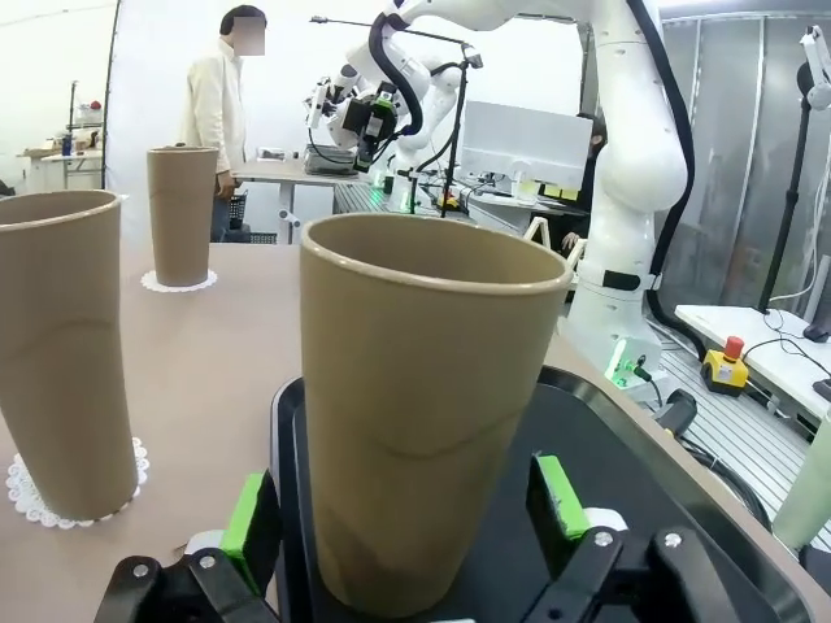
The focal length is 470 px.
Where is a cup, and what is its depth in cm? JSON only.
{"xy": [421, 415], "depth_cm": 12.4}
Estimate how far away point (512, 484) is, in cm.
26.8
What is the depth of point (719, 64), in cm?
227.8
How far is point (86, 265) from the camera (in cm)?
15.3
